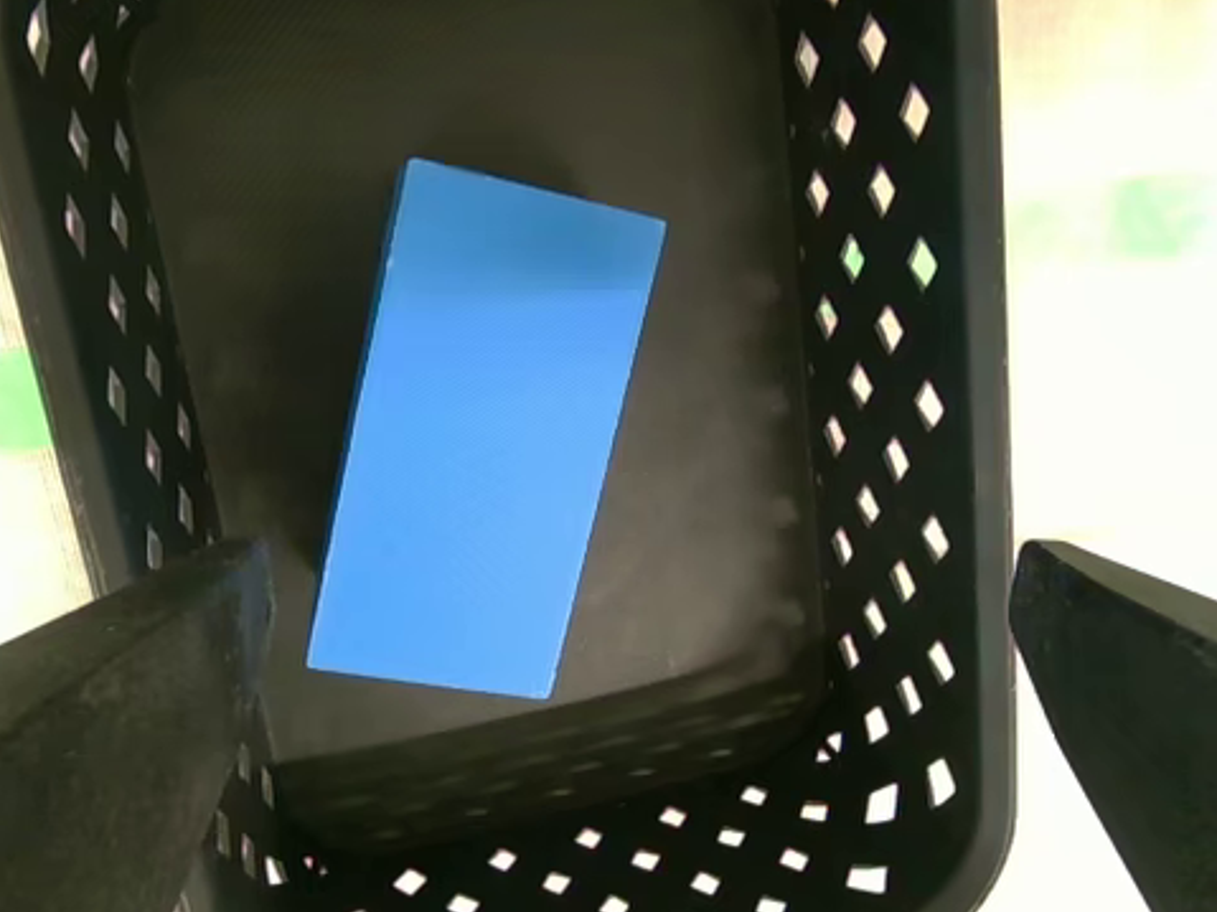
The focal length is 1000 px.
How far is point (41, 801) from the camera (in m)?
0.07
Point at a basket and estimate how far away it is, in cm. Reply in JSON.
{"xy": [908, 308], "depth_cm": 16.8}
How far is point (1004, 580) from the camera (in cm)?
16.3
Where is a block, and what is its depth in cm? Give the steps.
Pixel: (489, 461)
Edge pixels: (432, 683), (536, 188)
Size in the image = √((536 − 432)² + (683 − 188)²) = 506 px
Real size ≈ 7.9 cm
Depth = focal length × real size ÷ size in the image = 1000 × 7.9 ÷ 506 = 15.6 cm
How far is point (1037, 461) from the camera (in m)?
0.23
